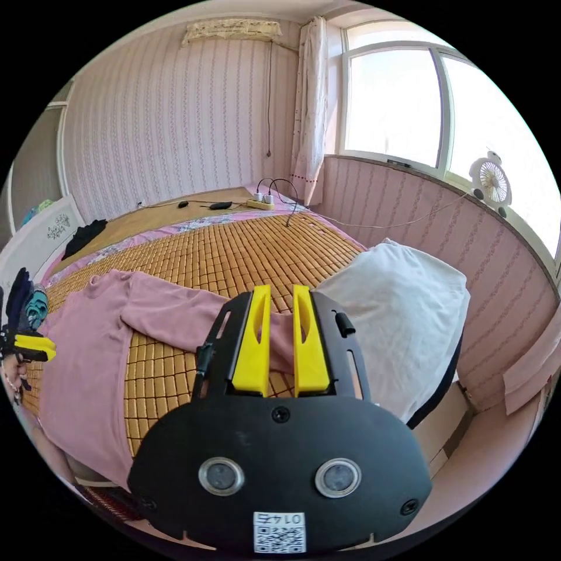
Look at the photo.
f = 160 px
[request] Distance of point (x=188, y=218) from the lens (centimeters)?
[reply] 100.3
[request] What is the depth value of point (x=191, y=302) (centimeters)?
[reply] 44.7
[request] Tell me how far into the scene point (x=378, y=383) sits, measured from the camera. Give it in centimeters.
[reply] 18.9
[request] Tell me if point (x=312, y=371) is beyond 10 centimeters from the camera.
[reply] no
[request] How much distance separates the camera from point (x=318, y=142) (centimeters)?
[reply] 135.8
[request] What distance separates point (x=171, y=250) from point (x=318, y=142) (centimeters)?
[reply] 181.1
